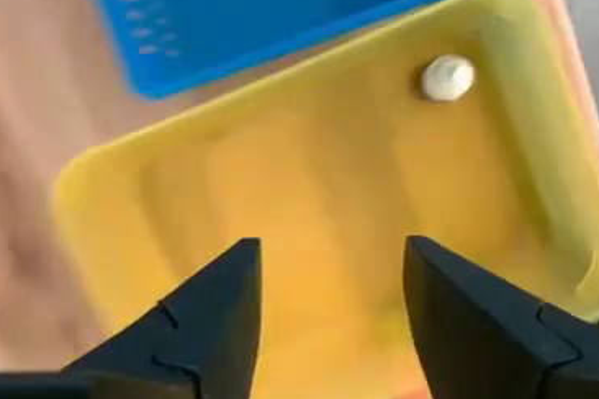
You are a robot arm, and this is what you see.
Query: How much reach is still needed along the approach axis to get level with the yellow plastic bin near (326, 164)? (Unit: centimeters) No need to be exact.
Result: Still 14 centimeters.
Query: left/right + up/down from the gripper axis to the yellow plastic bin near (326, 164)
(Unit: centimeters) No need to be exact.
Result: Shift 1 centimeter right and 3 centimeters down.
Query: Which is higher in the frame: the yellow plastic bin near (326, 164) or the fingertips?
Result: In the frame, the yellow plastic bin near (326, 164) appears higher than the fingertips.
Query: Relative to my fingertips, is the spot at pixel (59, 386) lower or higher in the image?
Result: In the image, the spot at pixel (59, 386) appears lower than the fingertips.
